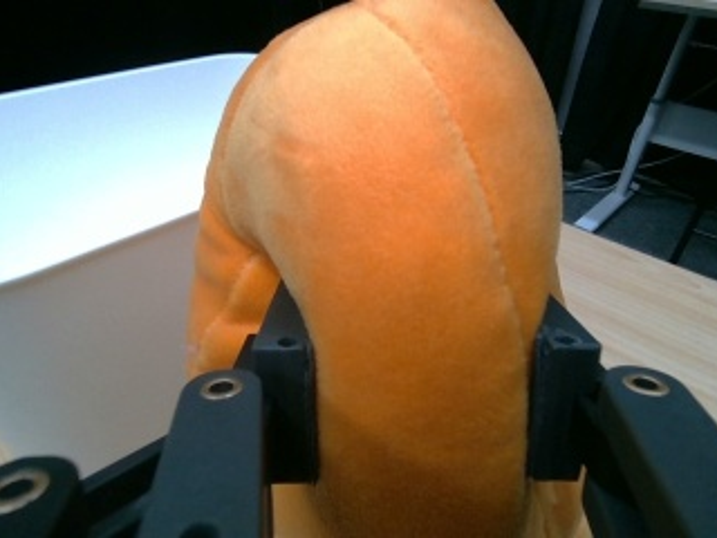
how far away is the orange pumpkin at <384, 258> from the camera in this shot 0.068 m
depth of the spot at <469, 456> 0.073 m
Say the depth of the spot at <406, 274>. 0.068 m
The spot at <23, 155> vs the spot at <124, 393>: how much deeper into the scene is the first? 0.080 m
What's the range from the camera to the spot at <514, 155>? 0.072 m
Guess how far the spot at <500, 115> is from the lens. 0.071 m
